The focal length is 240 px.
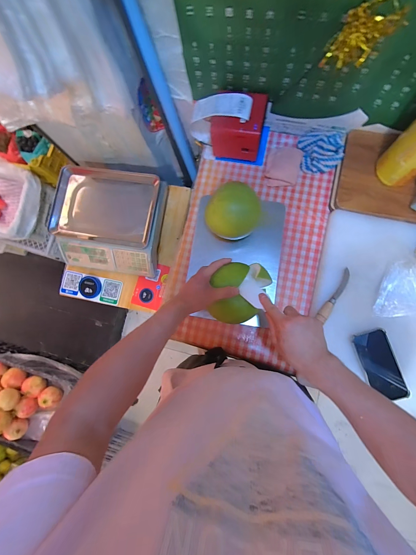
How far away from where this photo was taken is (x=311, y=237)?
64.1 cm

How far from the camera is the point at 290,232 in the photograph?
647 mm

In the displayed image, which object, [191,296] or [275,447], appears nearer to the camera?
[275,447]

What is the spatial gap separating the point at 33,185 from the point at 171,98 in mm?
731

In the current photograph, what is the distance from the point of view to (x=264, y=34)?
1.581 ft

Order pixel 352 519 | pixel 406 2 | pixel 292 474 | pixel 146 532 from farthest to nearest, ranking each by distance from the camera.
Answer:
pixel 406 2 > pixel 292 474 > pixel 352 519 > pixel 146 532

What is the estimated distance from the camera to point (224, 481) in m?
0.236

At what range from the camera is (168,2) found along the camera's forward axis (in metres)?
0.471

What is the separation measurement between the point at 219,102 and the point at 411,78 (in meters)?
0.402

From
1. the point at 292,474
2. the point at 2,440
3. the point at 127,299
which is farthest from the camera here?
the point at 2,440

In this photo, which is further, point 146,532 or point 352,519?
point 352,519

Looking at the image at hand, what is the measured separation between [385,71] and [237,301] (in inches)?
22.30

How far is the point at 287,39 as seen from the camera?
0.484 m

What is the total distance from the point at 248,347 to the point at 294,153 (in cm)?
54.4

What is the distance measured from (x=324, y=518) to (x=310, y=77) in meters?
0.741

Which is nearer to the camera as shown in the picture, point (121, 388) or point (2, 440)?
point (121, 388)

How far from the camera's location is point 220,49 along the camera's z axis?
522mm

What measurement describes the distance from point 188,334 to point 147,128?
61.9cm

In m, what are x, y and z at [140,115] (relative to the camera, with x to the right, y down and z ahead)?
(-0.189, -0.455, 0.681)

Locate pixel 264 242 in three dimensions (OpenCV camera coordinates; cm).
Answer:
(15.2, -9.4, 65.4)

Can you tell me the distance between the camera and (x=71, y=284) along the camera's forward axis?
87.2 cm

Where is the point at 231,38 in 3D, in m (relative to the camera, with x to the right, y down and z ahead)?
(0.048, -0.490, 0.497)

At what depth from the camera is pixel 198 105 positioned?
629 mm
